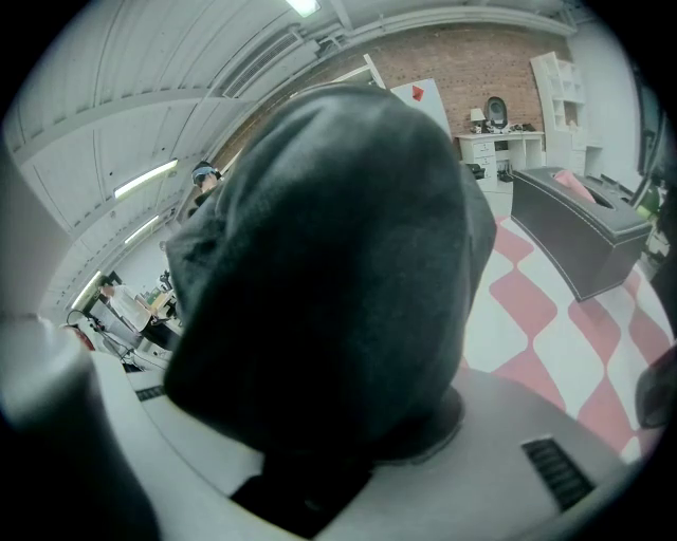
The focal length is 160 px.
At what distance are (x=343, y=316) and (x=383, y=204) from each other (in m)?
0.072

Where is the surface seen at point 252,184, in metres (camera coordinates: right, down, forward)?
(-0.058, -0.061, 0.096)

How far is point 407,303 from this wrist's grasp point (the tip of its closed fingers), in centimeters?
6.2

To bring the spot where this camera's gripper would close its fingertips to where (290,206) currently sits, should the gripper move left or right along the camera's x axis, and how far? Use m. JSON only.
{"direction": "left", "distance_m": 0.022}

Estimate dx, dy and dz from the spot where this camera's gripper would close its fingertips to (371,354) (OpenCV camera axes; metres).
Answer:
(0.027, -0.006, -0.021)

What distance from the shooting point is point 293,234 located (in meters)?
0.094

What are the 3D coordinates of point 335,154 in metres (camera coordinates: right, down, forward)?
(-0.001, -0.076, 0.090)

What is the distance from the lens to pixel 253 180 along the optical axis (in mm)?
96

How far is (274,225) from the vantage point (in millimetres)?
94

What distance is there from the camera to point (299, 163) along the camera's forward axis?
90 millimetres

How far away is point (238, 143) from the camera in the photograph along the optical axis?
2.616 meters

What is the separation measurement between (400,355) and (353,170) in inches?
4.55

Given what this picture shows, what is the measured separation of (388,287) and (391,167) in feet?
0.256

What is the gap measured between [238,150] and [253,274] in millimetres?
4344

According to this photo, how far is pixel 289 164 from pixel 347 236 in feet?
0.200

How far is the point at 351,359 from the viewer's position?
0.284 feet

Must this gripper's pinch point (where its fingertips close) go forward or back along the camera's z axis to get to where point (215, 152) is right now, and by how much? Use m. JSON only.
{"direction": "forward", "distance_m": 2.714}

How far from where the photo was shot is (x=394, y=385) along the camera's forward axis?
0.084 metres

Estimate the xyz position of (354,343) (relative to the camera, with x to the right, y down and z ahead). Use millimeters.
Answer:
(10, 41, 88)

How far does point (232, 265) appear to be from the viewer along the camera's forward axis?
9.4 cm

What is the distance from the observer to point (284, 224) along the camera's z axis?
0.095 meters
